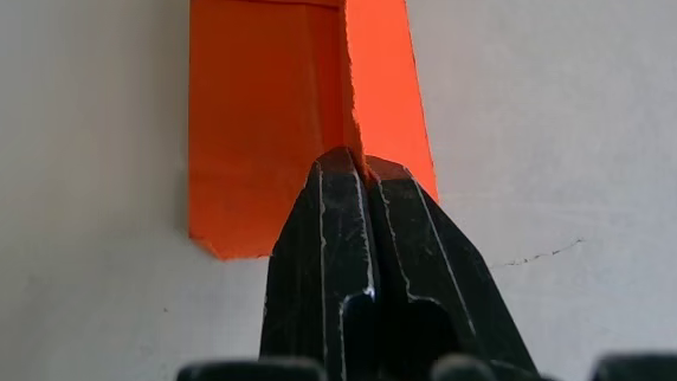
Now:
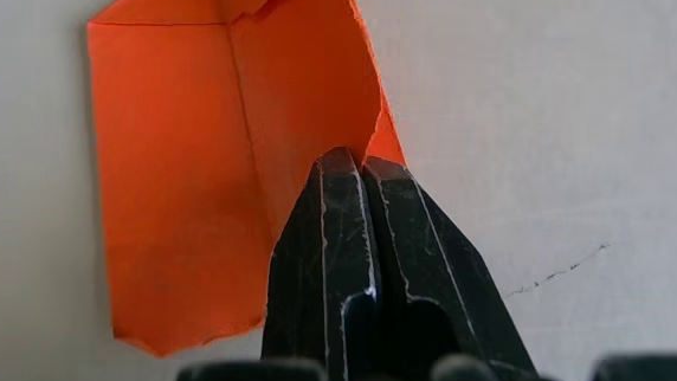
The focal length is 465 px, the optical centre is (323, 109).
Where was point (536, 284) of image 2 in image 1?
[526, 260]
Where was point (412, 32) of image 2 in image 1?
[440, 43]
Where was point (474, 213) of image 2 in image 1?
[479, 195]
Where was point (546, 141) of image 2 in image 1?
[542, 148]
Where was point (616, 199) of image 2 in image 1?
[595, 204]
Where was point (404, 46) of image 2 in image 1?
[433, 53]
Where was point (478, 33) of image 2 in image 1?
[494, 53]
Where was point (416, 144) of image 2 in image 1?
[436, 132]
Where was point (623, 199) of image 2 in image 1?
[601, 205]
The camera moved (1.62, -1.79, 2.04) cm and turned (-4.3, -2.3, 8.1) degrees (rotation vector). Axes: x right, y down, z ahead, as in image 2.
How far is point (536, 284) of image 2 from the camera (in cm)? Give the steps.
Same point in image 1: (526, 260)
Lens distortion: small
Without the rotation = (526, 260) rotated by (4.3, 2.3, -8.1) degrees = (561, 194)
Shift in y = 194 - 284 = -90 px
Pixels from centre = 194 - 109 = 85 px
Depth = (focal length * move down - pixels from centre * move ahead) / shift = (465 * (-1.79) - 85 * 2.04) / (-90) = (-832.35 - 173.4) / (-90) = -1005.75 / (-90) = 11.2 cm
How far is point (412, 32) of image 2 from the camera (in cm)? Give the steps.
Same point in image 1: (440, 43)
Lens distortion: small
Without the rotation = (440, 43) rotated by (4.3, 2.3, -8.1) degrees = (449, -12)
Shift in y = -12 - 32 = -44 px
Pixels from centre = -12 - 109 = -121 px
Depth = (focal length * move down - pixels from centre * move ahead) / shift = (465 * (-1.79) - (-121) * 2.04) / (-44) = (-832.35 - (-246.84)) / (-44) = -585.51 / (-44) = 13.3 cm
